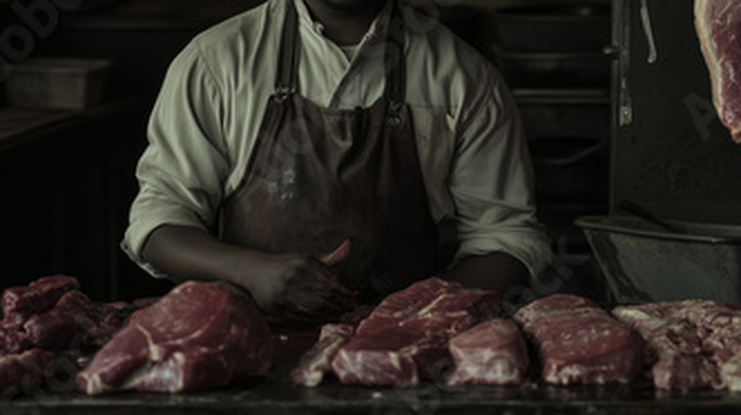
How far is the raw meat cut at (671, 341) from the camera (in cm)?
252.1
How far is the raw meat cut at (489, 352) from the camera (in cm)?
242.6
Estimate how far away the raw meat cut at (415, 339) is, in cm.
255.5
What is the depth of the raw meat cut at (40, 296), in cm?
287.9
